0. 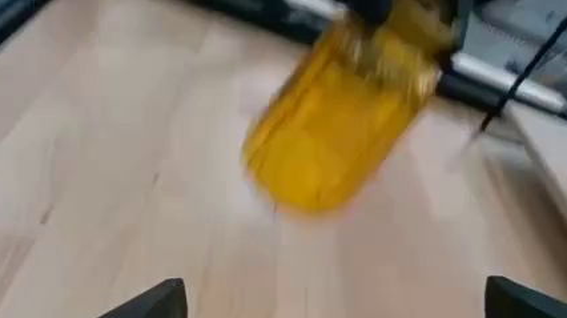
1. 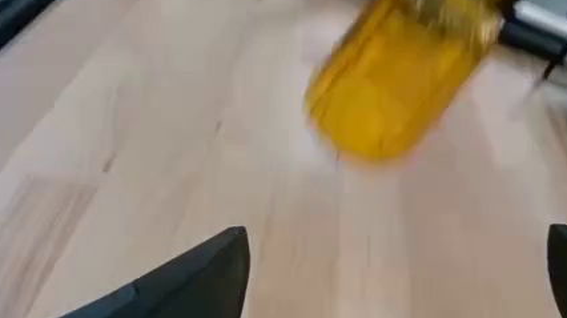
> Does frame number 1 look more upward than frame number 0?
no
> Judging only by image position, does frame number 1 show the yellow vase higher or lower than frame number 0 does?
higher
